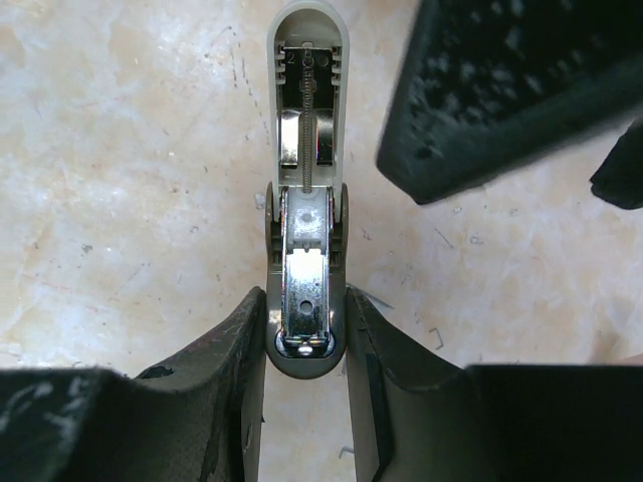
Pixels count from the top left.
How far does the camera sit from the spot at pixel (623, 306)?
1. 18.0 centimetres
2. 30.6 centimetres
2
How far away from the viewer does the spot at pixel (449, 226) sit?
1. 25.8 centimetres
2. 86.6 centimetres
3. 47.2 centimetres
1
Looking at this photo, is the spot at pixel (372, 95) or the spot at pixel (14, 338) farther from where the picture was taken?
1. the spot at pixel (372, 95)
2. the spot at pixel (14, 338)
1
